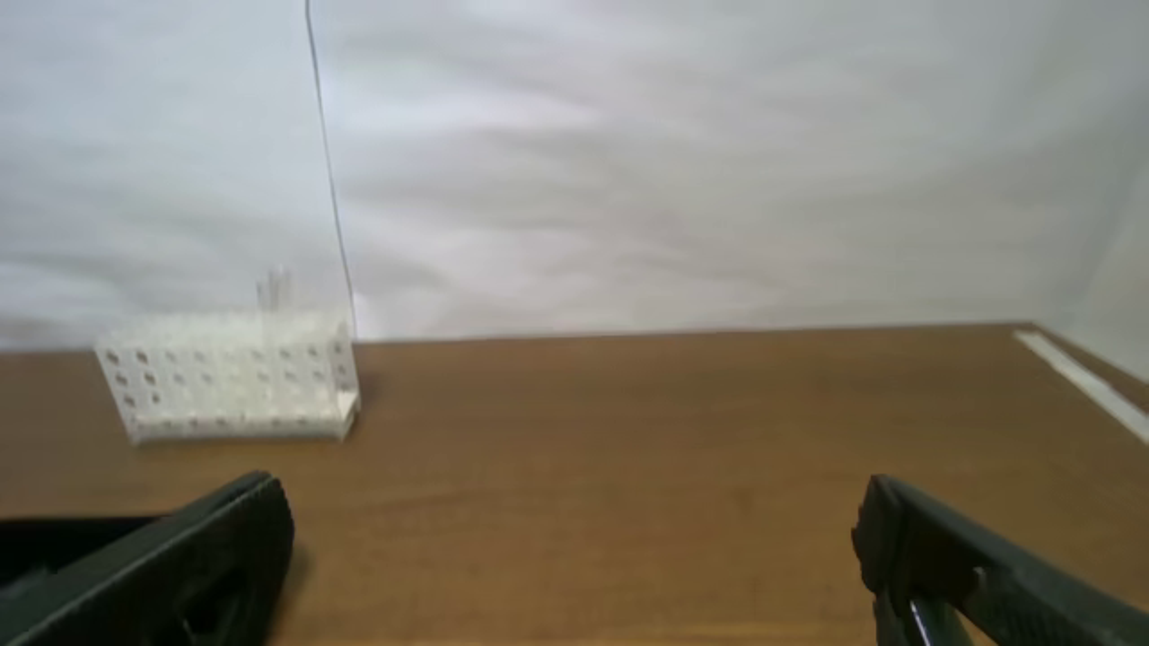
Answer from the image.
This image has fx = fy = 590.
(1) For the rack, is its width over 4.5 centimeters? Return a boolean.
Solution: True
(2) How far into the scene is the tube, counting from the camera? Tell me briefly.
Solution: 46.1 centimeters.
